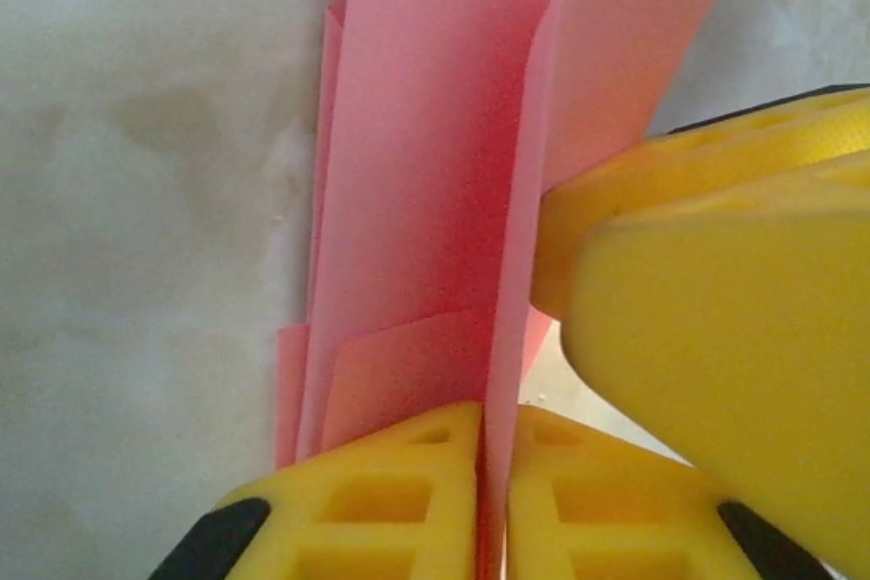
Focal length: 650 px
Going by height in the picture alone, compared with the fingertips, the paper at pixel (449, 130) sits higher.
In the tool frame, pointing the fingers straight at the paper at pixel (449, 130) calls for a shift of 0.6 centimetres to the left and 4.2 centimetres up.
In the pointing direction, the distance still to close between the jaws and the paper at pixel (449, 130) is 1.4 centimetres.
